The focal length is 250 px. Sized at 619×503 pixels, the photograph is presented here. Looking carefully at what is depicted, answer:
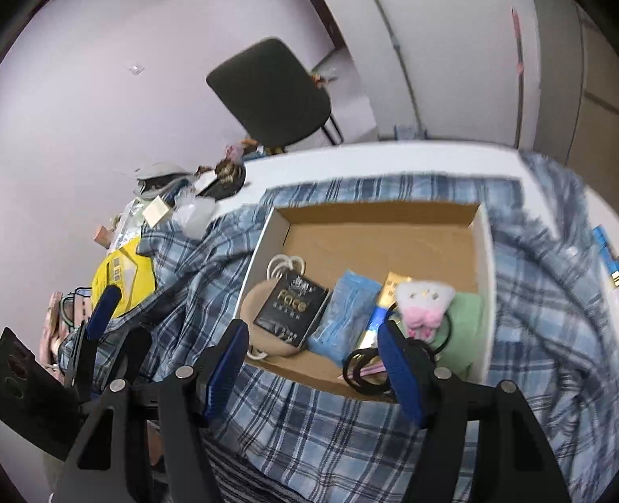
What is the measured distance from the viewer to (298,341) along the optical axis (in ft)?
0.679

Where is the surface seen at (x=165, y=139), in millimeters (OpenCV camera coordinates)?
(-1035, -817, 1415)

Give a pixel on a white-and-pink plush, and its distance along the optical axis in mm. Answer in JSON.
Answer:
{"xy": [422, 308], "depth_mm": 159}

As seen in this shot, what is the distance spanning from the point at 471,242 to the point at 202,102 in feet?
6.884

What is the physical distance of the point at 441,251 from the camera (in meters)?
0.226

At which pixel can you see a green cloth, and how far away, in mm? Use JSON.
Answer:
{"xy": [467, 328], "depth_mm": 167}

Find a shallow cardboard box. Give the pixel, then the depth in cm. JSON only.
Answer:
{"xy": [375, 217], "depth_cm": 26.5}

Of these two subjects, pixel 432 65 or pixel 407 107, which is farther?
pixel 407 107

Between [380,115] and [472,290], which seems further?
[380,115]

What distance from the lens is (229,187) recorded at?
45.7cm

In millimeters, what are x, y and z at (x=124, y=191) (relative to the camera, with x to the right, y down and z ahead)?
(-1207, -404, 1242)

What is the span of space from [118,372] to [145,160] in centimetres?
174.2

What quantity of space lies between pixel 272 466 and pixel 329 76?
3255mm

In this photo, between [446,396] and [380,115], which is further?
[380,115]

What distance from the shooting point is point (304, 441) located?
0.189 meters

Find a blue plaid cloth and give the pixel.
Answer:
(543, 312)

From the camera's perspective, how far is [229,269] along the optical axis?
0.349 metres

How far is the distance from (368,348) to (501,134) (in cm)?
140.8

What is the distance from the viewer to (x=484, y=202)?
0.229 meters

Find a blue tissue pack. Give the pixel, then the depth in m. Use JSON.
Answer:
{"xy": [344, 312], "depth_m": 0.217}

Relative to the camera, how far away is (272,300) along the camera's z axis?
0.225 m

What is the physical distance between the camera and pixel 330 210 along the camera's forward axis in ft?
0.908

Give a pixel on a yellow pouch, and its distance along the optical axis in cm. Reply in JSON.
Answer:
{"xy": [123, 273], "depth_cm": 40.6}
